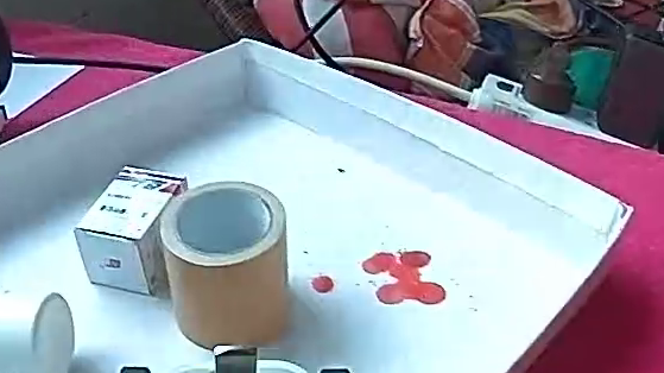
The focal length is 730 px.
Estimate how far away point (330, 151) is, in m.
0.40
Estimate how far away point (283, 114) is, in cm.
42.6
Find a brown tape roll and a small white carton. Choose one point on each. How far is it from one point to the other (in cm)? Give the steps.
Brown tape roll: at (225, 269), depth ≈ 26.0 cm
Small white carton: at (124, 233), depth ≈ 30.0 cm
Gap in the image plane ≈ 4.4 cm
Depth gap = 30.0 - 26.0 = 4.0 cm
Straight-line distance = √(gap in the image plane² + depth gap²) = √(4.4² + 4.0²) = 5.9 cm
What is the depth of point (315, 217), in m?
0.35
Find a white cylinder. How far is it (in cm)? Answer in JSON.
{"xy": [31, 340], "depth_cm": 25.8}
